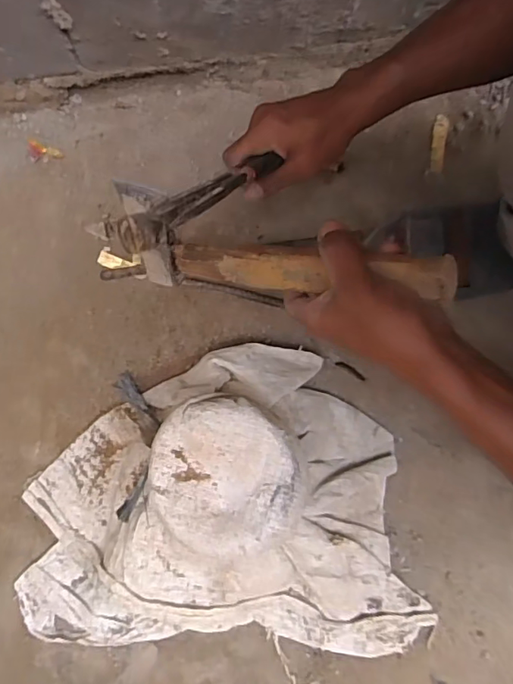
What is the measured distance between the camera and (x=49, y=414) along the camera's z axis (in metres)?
0.554

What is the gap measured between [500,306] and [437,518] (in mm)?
253

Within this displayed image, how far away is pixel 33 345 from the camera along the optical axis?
562mm

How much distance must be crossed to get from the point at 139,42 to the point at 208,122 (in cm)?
12.2

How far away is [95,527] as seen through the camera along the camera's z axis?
1.740 ft

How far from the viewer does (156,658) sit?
539mm

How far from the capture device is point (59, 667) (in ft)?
1.735

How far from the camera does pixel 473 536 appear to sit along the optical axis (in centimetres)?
57.3

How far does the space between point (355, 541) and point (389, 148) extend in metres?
0.447

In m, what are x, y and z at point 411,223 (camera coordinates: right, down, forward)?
(0.170, -0.135, 0.556)

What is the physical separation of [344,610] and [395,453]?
164mm

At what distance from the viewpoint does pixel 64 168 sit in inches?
22.49

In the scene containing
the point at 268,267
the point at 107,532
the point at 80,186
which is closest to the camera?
the point at 268,267

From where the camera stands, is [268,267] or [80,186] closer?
[268,267]

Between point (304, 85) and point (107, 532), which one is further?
point (304, 85)

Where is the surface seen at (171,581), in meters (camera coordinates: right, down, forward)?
(-0.081, 0.220, 0.493)

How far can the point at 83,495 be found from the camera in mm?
541

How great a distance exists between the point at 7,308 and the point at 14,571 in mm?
278

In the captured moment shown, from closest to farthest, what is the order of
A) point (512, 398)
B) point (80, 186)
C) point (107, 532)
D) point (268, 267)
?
point (512, 398), point (268, 267), point (107, 532), point (80, 186)

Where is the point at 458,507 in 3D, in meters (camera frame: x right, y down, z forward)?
(0.213, 0.172, 0.574)

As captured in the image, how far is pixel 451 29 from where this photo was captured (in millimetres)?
373

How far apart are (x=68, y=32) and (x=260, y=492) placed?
18.99 inches

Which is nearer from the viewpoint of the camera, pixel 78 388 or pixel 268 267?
pixel 268 267
